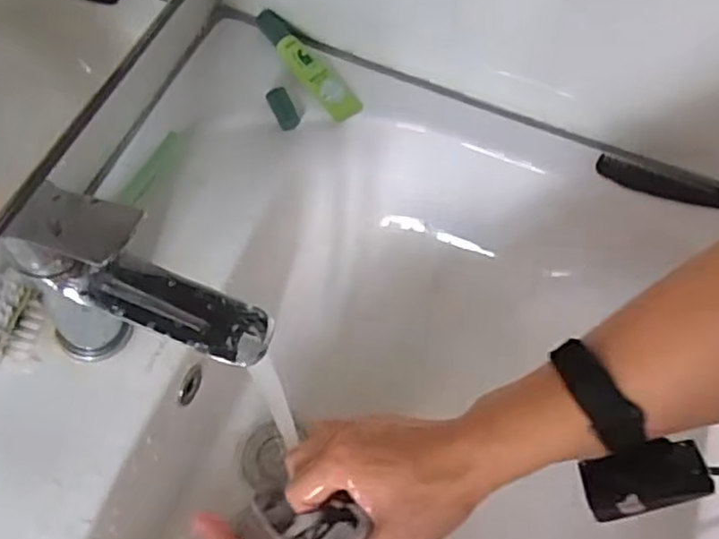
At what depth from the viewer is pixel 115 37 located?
582mm

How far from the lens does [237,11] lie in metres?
0.59

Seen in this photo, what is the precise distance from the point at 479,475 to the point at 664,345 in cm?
12.5

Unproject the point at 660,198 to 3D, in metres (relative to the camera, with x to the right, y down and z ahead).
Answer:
(0.238, -0.057, 0.553)

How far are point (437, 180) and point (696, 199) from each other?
20.2 cm

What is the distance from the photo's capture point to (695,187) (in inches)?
21.80

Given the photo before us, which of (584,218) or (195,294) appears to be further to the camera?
(584,218)

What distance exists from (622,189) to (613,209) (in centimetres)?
1.8

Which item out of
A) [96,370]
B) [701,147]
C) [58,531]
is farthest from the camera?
[701,147]

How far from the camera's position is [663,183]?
0.56 metres

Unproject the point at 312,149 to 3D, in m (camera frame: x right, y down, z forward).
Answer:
(-0.039, -0.101, 0.568)

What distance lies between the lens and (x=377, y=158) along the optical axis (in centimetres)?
57.7

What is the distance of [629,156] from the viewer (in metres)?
0.57

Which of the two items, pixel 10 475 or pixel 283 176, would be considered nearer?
pixel 10 475

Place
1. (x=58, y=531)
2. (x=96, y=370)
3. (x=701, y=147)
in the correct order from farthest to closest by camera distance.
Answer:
(x=701, y=147), (x=96, y=370), (x=58, y=531)

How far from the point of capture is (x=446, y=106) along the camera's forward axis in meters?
0.57

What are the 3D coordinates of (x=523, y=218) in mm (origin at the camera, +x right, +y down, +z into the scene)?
(138, -43, 586)

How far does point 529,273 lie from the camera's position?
1.990 feet

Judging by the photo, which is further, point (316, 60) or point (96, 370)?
point (316, 60)

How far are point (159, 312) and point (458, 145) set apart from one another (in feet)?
0.99

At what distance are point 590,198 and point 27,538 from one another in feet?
1.53

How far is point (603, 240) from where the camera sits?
1.904 feet

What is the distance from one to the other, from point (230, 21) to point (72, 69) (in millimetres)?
141
